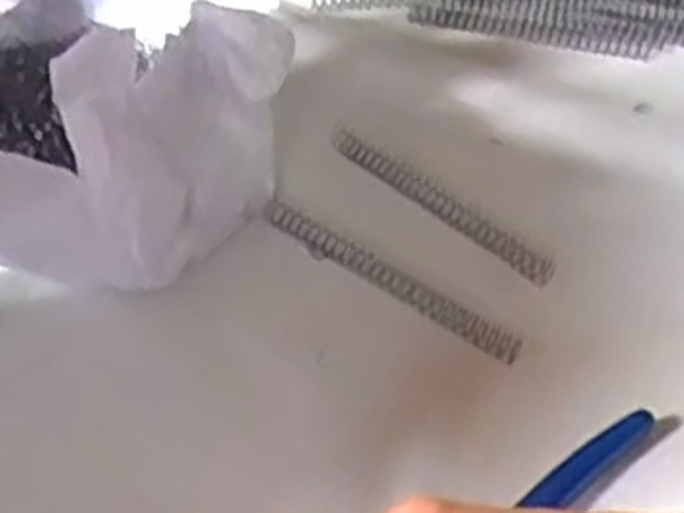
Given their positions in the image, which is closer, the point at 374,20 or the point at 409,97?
the point at 409,97

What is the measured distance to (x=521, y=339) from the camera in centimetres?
49.3

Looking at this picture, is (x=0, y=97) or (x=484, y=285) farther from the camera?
(x=0, y=97)

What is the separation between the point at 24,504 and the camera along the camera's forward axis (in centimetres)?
47.0

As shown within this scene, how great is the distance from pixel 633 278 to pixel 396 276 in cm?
10.8

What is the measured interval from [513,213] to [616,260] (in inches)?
2.39

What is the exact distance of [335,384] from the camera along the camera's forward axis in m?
0.493

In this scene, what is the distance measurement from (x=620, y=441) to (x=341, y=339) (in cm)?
13.3

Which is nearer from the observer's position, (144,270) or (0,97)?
(144,270)

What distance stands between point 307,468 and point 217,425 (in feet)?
0.139

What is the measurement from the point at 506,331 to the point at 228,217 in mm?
149

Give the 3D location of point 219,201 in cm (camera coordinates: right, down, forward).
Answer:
(-5.8, -2.7, 55.0)

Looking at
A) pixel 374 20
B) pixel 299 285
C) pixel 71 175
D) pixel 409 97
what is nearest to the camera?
pixel 71 175

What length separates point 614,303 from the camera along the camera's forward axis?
1.622 ft

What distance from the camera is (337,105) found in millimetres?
633

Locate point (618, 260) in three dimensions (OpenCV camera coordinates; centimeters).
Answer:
(12.6, 0.2, 51.3)

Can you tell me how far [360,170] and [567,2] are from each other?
0.208 metres

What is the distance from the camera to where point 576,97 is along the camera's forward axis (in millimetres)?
624

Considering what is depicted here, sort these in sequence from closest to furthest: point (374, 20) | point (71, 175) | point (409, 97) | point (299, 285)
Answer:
point (71, 175), point (299, 285), point (409, 97), point (374, 20)

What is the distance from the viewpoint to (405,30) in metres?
0.704

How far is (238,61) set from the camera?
1.692ft

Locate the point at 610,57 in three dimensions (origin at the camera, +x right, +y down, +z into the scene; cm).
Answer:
(16.0, -11.8, 66.1)

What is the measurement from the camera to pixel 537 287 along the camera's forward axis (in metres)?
0.514
